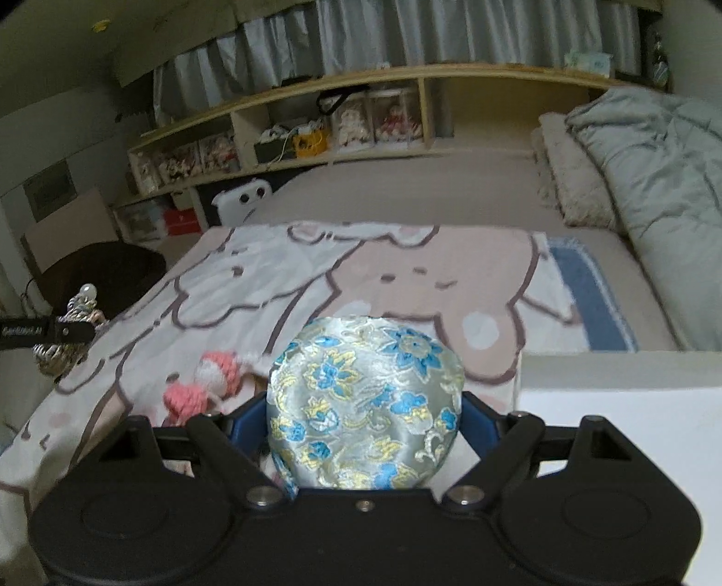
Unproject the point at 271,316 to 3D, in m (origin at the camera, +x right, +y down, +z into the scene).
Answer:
(-0.128, 0.033, 0.479)

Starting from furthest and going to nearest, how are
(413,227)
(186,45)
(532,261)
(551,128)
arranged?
(186,45)
(551,128)
(413,227)
(532,261)

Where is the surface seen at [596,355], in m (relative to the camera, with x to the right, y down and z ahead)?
(0.227, 0.057, 0.270)

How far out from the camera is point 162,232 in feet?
5.29

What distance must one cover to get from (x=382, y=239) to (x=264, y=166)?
85.4 cm

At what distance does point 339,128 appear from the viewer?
1155 millimetres

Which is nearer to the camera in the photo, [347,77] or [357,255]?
[357,255]

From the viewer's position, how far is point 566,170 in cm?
65.5

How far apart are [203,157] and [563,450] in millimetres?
1686

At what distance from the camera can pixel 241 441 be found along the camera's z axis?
98 mm

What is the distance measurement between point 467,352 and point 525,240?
273 mm

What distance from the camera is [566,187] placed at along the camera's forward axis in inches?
25.33

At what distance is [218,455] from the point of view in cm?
6.6

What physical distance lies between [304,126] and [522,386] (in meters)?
1.21

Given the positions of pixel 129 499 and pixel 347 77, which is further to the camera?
pixel 347 77

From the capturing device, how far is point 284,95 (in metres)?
1.04

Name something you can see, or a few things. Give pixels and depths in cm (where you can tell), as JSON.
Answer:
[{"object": "grey quilt", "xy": [660, 176]}, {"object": "white box", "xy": [628, 406], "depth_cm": 25.6}, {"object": "silver brocade pouch", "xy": [364, 397], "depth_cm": 11.5}]

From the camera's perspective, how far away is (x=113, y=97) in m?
1.76
